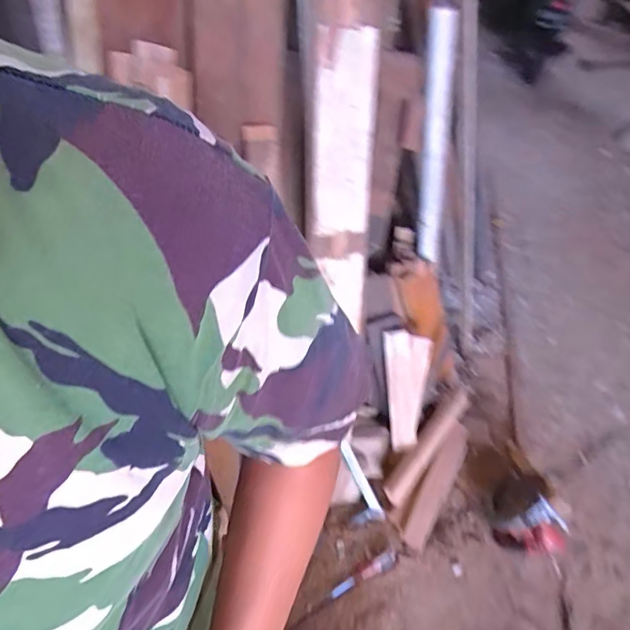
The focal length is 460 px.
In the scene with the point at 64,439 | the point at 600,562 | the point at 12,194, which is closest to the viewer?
the point at 12,194

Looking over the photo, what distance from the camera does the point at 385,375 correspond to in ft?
4.566

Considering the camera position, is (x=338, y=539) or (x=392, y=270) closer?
(x=338, y=539)

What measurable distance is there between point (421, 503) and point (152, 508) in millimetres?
1326

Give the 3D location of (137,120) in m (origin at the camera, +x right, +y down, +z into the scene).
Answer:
(-0.060, -0.066, 0.156)

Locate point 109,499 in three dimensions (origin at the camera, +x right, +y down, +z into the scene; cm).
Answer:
(-8.2, 7.4, 18.5)

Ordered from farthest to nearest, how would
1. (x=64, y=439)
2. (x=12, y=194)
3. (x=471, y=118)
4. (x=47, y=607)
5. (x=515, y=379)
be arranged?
(x=515, y=379) → (x=471, y=118) → (x=47, y=607) → (x=64, y=439) → (x=12, y=194)

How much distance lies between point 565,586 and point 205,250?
152.2cm

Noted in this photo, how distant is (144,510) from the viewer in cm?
20.6

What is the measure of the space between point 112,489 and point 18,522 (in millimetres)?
32

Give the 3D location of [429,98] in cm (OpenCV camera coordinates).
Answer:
(30.2, -56.9, 121.4)

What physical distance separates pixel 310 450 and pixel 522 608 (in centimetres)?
129.1

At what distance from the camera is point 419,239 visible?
60.00 inches

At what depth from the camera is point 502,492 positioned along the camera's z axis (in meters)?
1.410

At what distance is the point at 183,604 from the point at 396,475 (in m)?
1.153

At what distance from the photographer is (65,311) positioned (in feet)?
0.494

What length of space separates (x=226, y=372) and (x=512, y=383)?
1799 millimetres

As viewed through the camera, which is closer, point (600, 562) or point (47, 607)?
point (47, 607)

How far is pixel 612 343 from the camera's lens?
1.946 metres

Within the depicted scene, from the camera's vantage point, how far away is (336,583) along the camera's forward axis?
1.258 metres

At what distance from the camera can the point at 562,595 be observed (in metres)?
1.245

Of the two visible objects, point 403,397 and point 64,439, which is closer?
point 64,439

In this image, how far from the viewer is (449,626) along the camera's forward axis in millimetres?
1189
